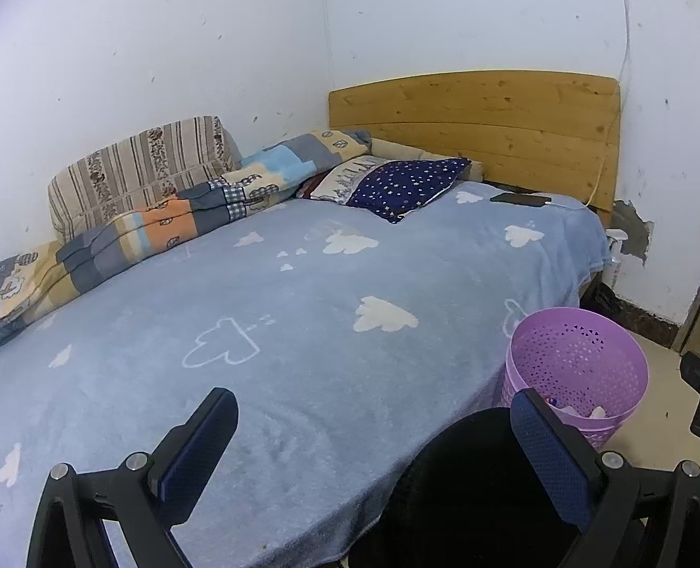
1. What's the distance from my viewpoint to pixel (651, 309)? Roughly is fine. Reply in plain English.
68 centimetres from the camera.
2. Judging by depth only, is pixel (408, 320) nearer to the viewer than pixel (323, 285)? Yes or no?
yes
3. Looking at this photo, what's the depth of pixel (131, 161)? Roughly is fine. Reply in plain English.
Approximately 93 centimetres.
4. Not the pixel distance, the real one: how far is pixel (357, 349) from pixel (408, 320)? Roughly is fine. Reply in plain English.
I get 9 centimetres.
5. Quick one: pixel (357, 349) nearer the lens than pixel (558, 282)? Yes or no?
yes
